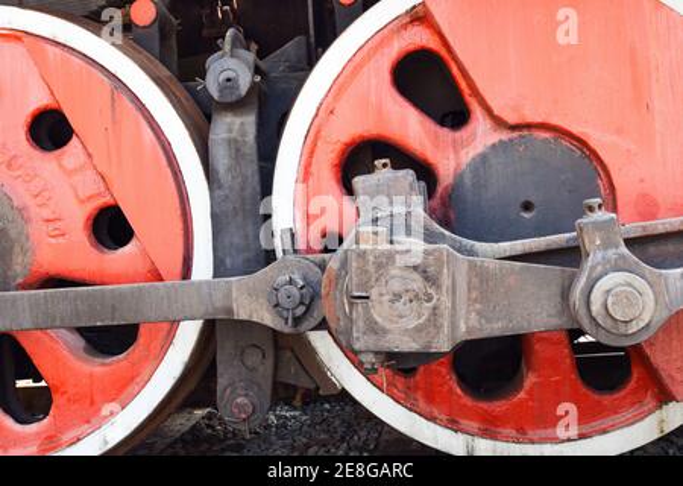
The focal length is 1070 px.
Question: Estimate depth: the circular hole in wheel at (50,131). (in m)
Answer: approx. 3.493 m

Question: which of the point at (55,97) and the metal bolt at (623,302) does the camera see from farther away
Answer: the point at (55,97)

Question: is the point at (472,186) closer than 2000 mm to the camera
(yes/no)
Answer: no

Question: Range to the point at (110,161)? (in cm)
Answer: approx. 317.1 cm

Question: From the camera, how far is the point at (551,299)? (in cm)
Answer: approx. 276.5 cm

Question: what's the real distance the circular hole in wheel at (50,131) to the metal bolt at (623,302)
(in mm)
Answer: approx. 1915 mm

